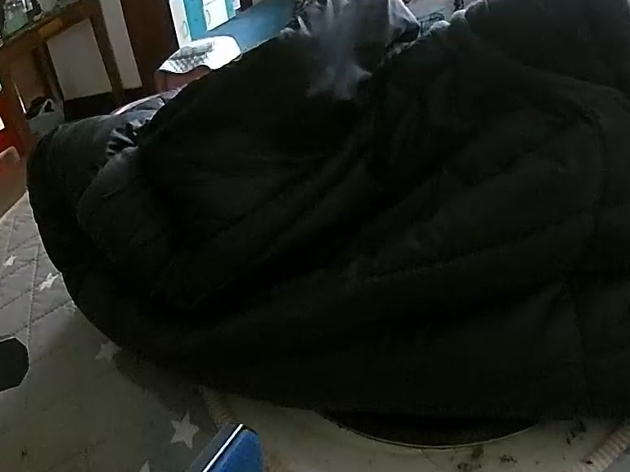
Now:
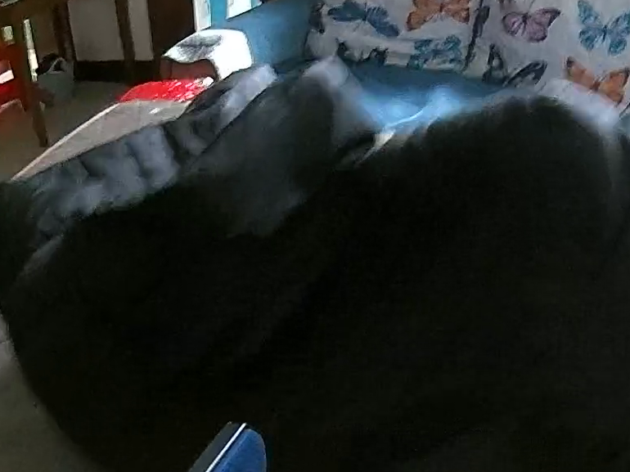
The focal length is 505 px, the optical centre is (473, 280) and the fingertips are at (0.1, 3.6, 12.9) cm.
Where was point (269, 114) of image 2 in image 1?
[333, 3]
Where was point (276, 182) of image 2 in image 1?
[344, 56]
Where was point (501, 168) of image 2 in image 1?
[532, 26]
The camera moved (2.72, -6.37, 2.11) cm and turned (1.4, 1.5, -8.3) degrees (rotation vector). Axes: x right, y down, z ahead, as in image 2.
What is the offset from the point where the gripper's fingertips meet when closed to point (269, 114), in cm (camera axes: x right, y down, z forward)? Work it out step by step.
In image 1: (333, 3)
Lens distortion: too large to triangulate
Depth by eye ≈ 18.0 cm
Right of the camera ≈ -8.1 cm
Down from the camera ≈ -6.5 cm
From the fingertips = (right, down, depth) − fingertips = (-8.1, -6.5, 18.0) − (0.1, 3.6, 12.9) = (-8.2, -10.1, 5.1) cm
Is that point where the fingertips would close? no
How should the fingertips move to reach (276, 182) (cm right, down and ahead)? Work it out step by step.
In image 1: (344, 56)
Lens distortion: too large to triangulate
Depth by eye ≈ 18.8 cm
Right of the camera ≈ -7.9 cm
Down from the camera ≈ -3.9 cm
From the fingertips = (right, down, depth) − fingertips = (-7.9, -3.9, 18.8) − (0.1, 3.6, 12.9) = (-8.0, -7.5, 5.9) cm
Is that point where the fingertips would close? no
